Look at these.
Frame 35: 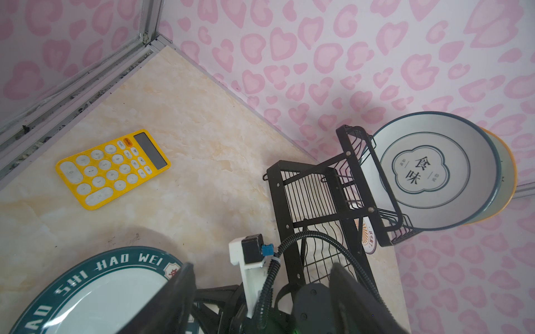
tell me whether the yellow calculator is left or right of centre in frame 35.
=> Left.
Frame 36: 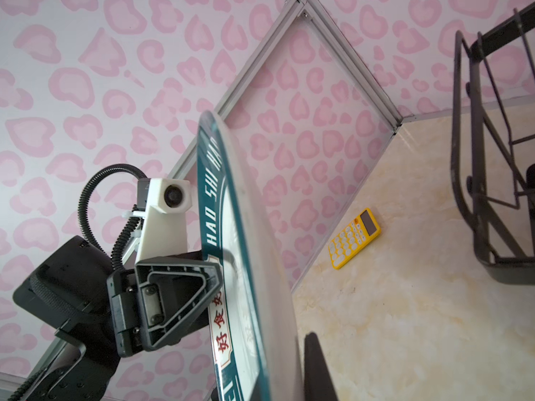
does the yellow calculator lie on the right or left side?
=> Right.
